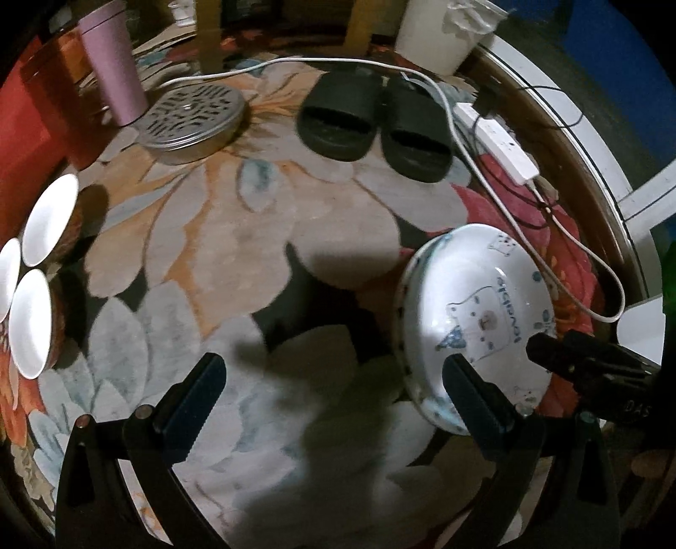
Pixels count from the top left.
What's the camera depth reading for point (150, 282)? -> Seen from the camera, point (150, 282) lies at a depth of 7.7 inches.
How much distance separates the camera from point (208, 266)? -> Point (208, 266) appears at a camera distance of 8.4 inches.
What is the depth value of point (187, 333)? -> The camera is separated from point (187, 333) by 7.5 inches.
what's the real distance point (192, 420) to point (208, 266) -> Measured in 3D, the distance from point (192, 420) to point (208, 266) is 6.5 inches.
What's the depth to point (151, 249)? -> The distance between the lens and point (151, 249) is 8.1 inches.
